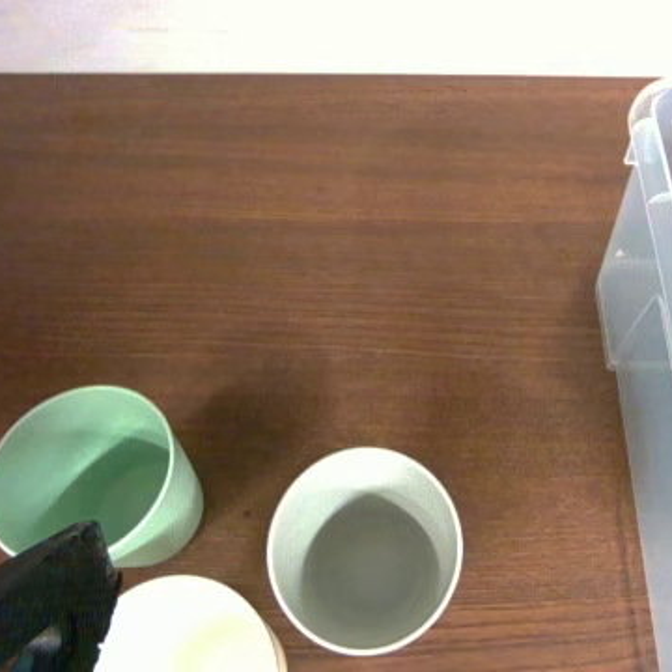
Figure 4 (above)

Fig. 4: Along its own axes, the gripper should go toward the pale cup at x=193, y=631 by 0.100 metres to the left and 0.176 metres down.
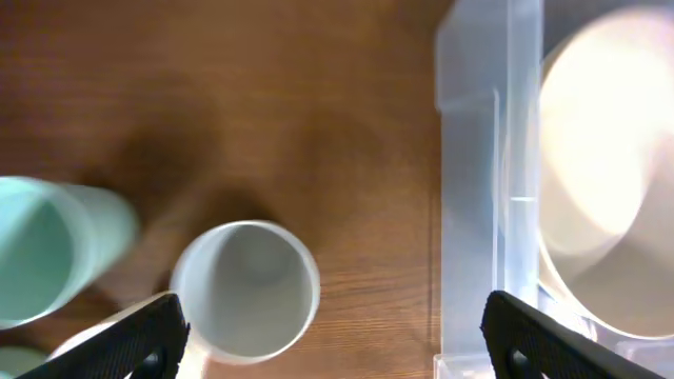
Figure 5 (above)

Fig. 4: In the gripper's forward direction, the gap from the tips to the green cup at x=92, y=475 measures 0.179 metres.
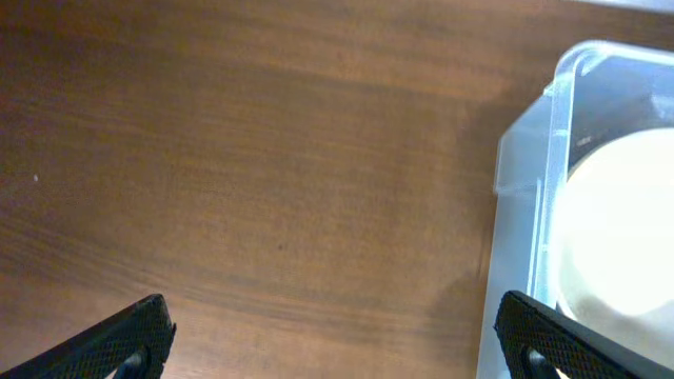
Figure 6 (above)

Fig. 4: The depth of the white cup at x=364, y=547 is 0.314 metres.
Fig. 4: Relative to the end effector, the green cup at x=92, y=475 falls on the left.
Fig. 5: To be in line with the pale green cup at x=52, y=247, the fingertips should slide 0.202 metres to the left.
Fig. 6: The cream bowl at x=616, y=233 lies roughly 0.357 metres from the fingertips.
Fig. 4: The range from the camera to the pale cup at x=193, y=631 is 0.282 metres.
